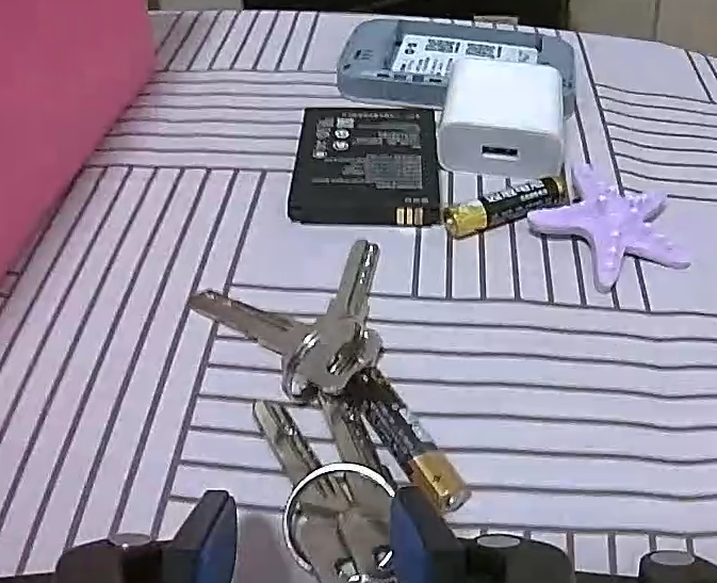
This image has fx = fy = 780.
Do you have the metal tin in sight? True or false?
false

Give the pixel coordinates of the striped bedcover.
[641, 447]

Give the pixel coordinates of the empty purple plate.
I can't spot any empty purple plate.

